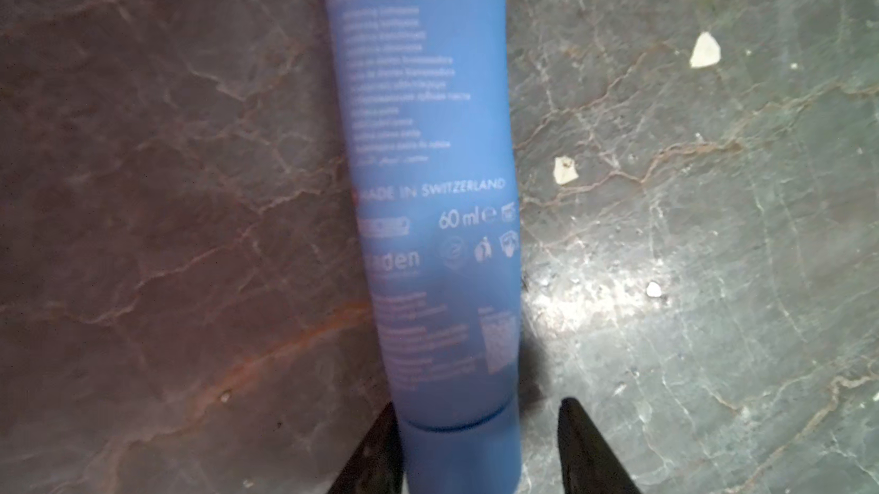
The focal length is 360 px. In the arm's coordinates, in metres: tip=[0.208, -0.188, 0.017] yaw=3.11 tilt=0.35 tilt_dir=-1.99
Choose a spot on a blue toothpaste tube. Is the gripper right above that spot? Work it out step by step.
Blue toothpaste tube: at (429, 177)
Going straight down, the gripper lands at: (483, 417)
Error right in the picture ≈ -0.013 m
Error up in the picture ≈ 0.061 m
Picture right, in the arm's axes = (cos(yaw), sin(yaw)) = (cos(3.11), sin(3.11)) = (-1.000, 0.032)
Picture up, in the arm's axes = (-sin(yaw), cos(yaw)) = (-0.032, -1.000)
Move = error right * picture right + error up * picture up = -0.013 * (-1.000, 0.032) + 0.061 * (-0.032, -1.000) = (0.011, -0.061) m
Target = tip + move = (0.208, -0.188) + (0.011, -0.061) = (0.219, -0.249) m
Length of the move = sqrt(0.011^2 + (-0.061)^2) = 0.062 m
Lined up (within 0.02 m)? 0.062 >= 0.02, so no
